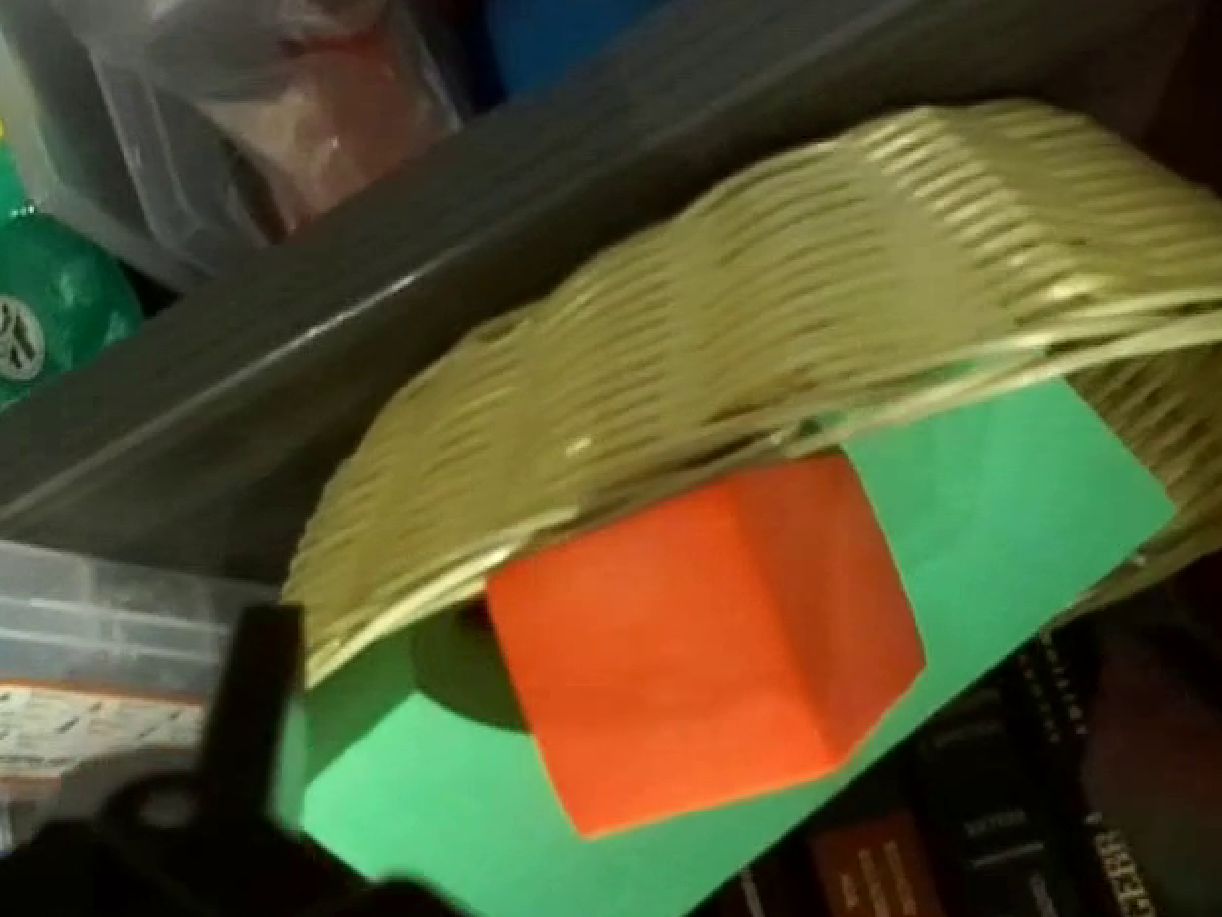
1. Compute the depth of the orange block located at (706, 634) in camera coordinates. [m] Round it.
0.18 meters
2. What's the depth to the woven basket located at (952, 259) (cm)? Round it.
22 centimeters
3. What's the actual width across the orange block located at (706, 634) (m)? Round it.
0.04 meters
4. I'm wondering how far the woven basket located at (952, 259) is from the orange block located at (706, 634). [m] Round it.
0.08 meters
